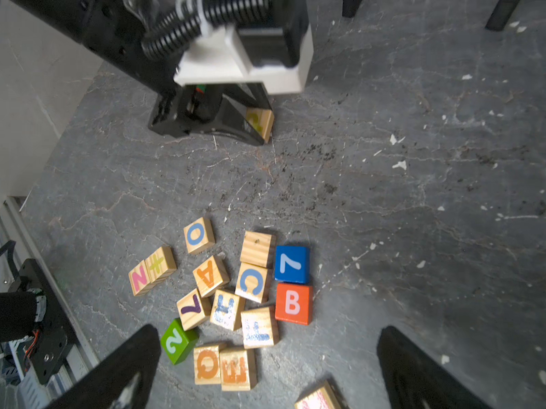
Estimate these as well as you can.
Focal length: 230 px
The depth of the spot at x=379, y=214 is 202mm.
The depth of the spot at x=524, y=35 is 191mm.
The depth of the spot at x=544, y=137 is 171mm.
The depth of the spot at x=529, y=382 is 146mm.
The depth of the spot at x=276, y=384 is 202mm.
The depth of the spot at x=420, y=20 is 229mm.
